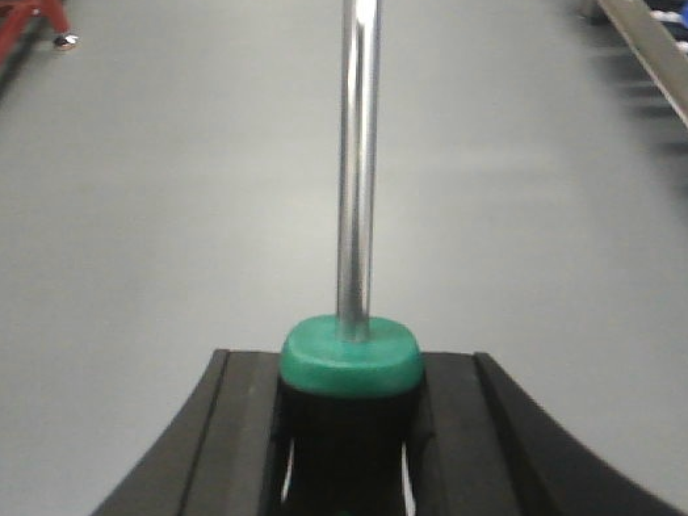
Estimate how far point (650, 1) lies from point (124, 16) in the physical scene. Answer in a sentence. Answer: The real-world distance between point (124, 16) and point (650, 1) is approximately 1.7 m.
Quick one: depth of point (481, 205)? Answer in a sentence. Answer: The depth at point (481, 205) is 1.7 m.
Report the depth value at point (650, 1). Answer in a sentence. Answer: Point (650, 1) lies at roughly 1.6 m from the camera.
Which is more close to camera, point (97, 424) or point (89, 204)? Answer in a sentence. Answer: Comparing point (97, 424) with point (89, 204), the nearer to the camera is point (97, 424).
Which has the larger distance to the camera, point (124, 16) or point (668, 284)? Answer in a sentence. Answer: Checking point (124, 16) against point (668, 284), the farther from the camera turns out to be point (124, 16).
